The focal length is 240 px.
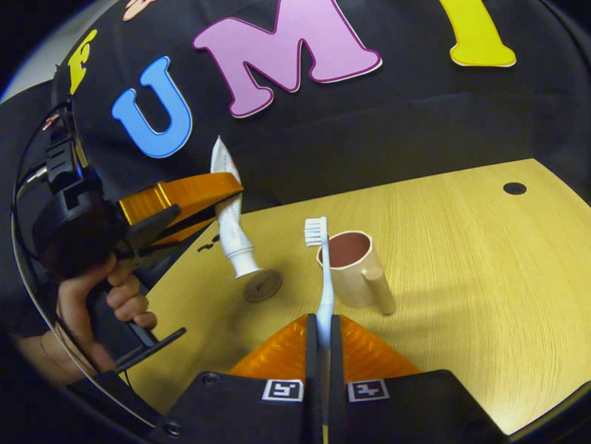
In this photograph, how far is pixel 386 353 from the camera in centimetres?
8.9

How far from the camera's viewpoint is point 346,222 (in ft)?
1.681

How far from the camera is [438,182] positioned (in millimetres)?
472

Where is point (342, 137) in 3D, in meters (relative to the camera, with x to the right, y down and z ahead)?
(0.104, -0.217, 0.498)

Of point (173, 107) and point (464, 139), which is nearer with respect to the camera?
point (464, 139)

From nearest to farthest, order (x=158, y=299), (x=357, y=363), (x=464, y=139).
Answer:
(x=357, y=363)
(x=464, y=139)
(x=158, y=299)

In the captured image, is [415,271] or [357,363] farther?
[415,271]

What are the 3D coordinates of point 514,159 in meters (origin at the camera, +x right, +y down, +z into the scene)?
(0.544, -0.174, 0.379)

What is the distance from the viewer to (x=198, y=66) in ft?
1.344

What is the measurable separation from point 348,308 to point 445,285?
14.0 centimetres

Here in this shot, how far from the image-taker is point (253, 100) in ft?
1.527

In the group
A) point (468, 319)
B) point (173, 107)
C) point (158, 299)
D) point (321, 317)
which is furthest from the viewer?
point (158, 299)

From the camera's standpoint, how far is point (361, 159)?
21.10 inches

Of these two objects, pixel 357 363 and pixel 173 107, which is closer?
pixel 357 363

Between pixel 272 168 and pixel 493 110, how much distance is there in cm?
58.0

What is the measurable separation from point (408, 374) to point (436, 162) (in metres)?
0.556

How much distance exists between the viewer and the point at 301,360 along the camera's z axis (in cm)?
9.1

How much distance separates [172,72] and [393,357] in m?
0.706

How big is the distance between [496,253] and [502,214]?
0.106 metres

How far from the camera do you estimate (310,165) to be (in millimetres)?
585

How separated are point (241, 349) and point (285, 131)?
0.514 meters

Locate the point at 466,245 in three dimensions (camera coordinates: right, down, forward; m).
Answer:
(0.259, 0.044, 0.290)

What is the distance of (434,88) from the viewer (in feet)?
1.121
